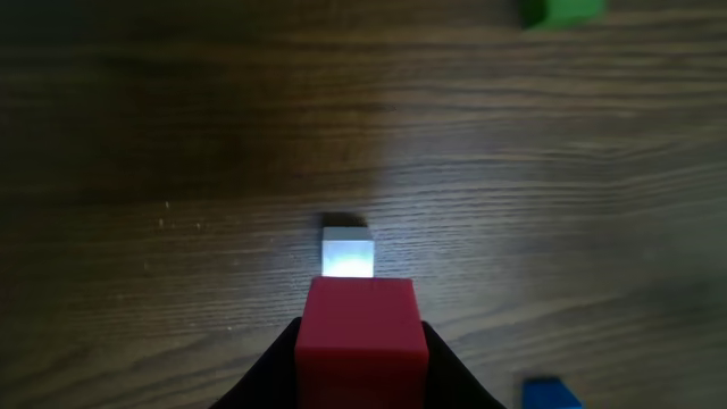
I need to know which is nearer the camera, the small hard red cube at column 362, row 324 or the wooden desk at column 170, row 135.
(A) the small hard red cube
(B) the wooden desk
Answer: A
which is nearer, the point at column 661, row 357 or the small white cube at column 345, row 252
(A) the point at column 661, row 357
(B) the small white cube at column 345, row 252
Answer: B
Range to the point at column 445, row 144?
(A) 12.4 cm
(B) 20.8 cm
Answer: B
Would the point at column 466, row 115 be more than 10 cm from the camera in this shot?
(A) Yes
(B) No
Answer: A
From where this photo was taken, how far away is the point at column 650, row 281?
(A) 10.3 cm
(B) 6.9 cm
(C) 23.2 cm
(D) 15.5 cm
Answer: C
How far away from the viewer does the point at column 680, row 172 sit?
(A) 22.0 cm
(B) 14.5 cm
Answer: A
I want to know how far the point at column 423, row 378 is from the camera.
(A) 6.9 cm
(B) 3.4 cm
Answer: A
The point at column 163, row 188 — depth?
(A) 20.2 cm
(B) 10.1 cm
(C) 40.2 cm
Answer: A
